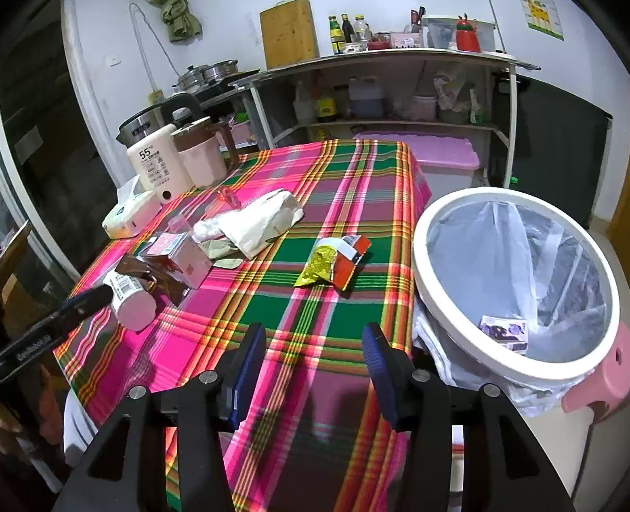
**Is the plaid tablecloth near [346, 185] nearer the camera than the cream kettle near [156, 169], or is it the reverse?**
the plaid tablecloth

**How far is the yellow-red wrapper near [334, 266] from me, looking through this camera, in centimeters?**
18.4 centimeters

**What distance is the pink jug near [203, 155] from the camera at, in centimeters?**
41.5 centimeters

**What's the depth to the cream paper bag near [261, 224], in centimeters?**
25.3 centimeters

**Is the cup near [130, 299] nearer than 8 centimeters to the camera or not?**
no

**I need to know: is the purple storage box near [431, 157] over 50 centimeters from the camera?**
yes

